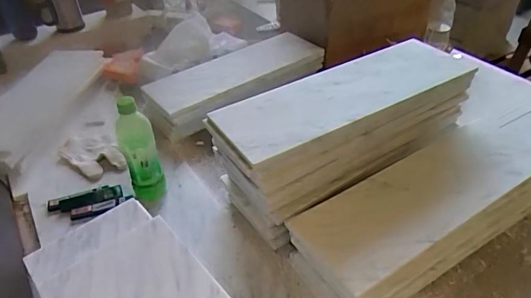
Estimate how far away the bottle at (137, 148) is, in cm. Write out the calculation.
Edges: (124, 95), (153, 201)
True span: about 19.6 cm
Span in the image = sqrt((153 - 124)^2 + (201 - 95)^2) = 110 px
Focal length: about 410 px
Distance from the camera = focal length * true span / span in the image = 410 * 19.6 / 110 = 73.1 cm
